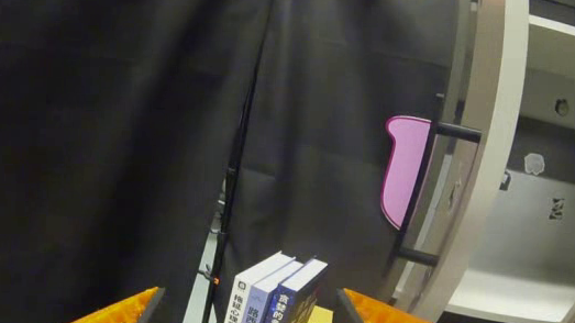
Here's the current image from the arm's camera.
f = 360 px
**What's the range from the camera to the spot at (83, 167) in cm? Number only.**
45.9

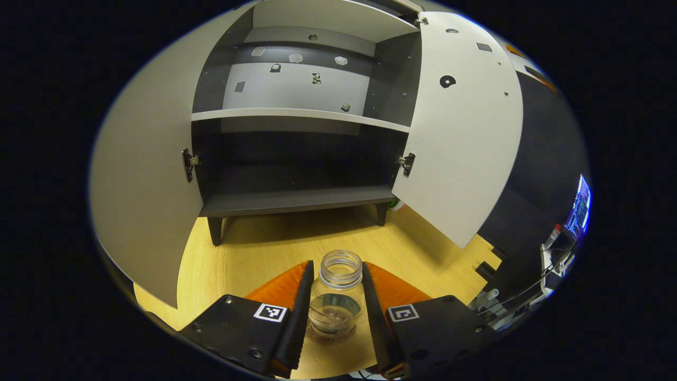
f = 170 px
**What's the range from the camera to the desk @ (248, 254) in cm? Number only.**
30.9

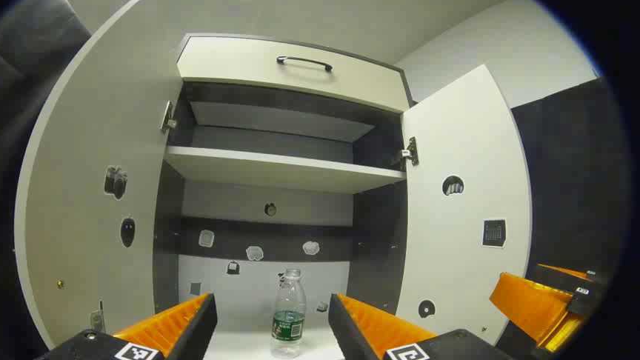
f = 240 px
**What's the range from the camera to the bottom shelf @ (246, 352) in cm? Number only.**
33.4

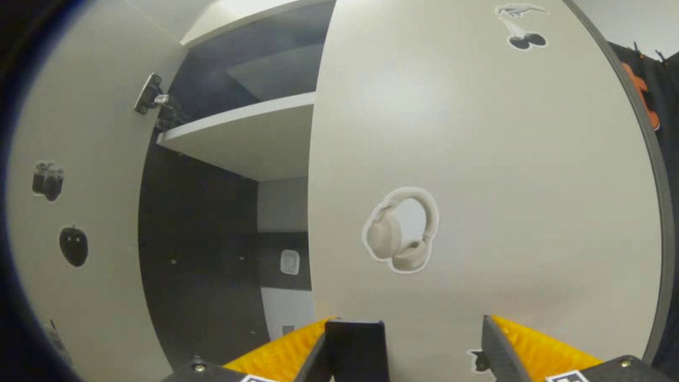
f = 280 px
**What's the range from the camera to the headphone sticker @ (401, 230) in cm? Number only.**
14.2

